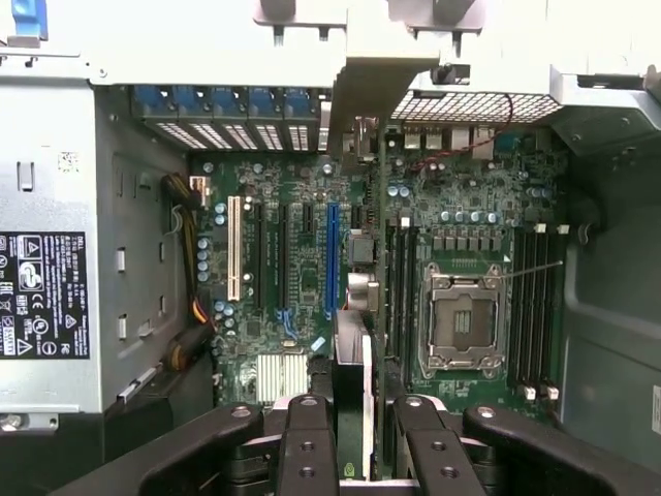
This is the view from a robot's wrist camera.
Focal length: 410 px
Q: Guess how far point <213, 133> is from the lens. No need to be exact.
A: Roughly 27 centimetres
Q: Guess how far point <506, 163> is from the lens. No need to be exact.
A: Roughly 35 centimetres
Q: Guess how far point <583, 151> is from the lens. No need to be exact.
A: Roughly 30 centimetres
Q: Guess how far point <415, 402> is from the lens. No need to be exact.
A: Roughly 11 centimetres
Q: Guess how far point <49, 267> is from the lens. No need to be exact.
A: Roughly 20 centimetres
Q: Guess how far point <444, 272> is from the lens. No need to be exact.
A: Roughly 35 centimetres
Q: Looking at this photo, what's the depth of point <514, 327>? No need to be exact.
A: Roughly 36 centimetres
